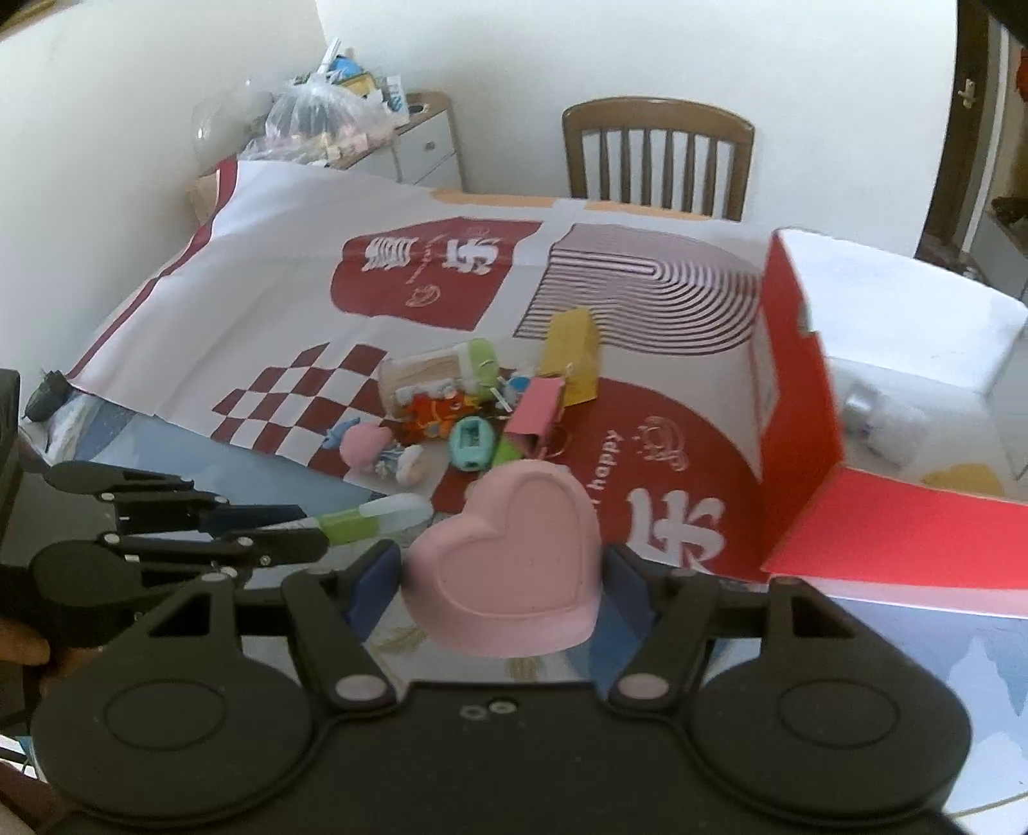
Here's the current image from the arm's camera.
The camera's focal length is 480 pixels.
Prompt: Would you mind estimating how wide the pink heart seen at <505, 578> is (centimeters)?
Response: I'd estimate 5.5 cm.

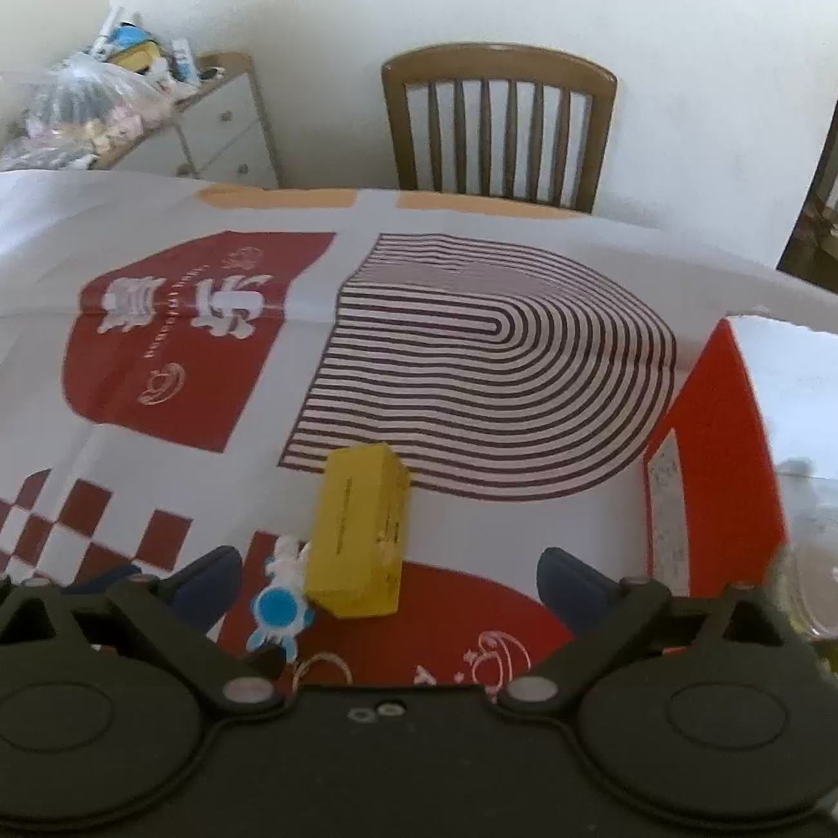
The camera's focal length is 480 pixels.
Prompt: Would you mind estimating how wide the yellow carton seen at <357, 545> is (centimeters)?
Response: I'd estimate 4.1 cm.

